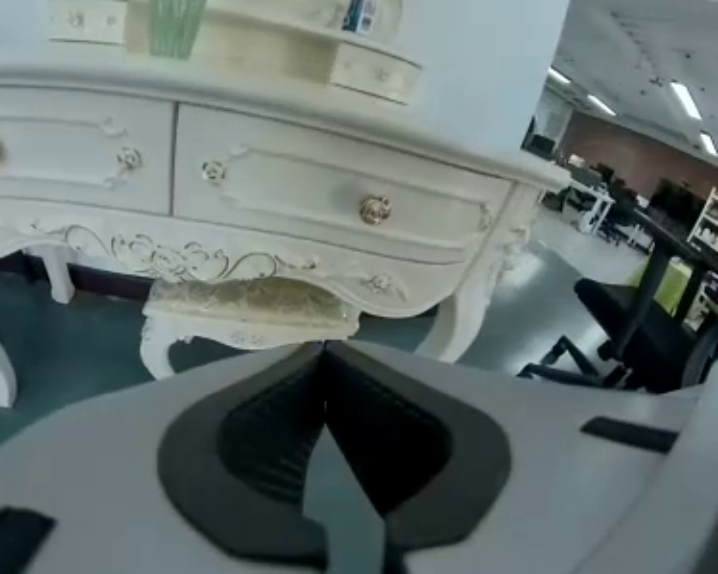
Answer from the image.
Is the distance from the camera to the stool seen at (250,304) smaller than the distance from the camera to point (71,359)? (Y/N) Y
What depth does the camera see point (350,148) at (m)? 0.243 m
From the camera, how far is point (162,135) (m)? 0.198 m
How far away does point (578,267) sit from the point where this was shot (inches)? 102.8 in
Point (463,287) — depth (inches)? 18.2 in
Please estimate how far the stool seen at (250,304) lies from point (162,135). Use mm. 311 mm
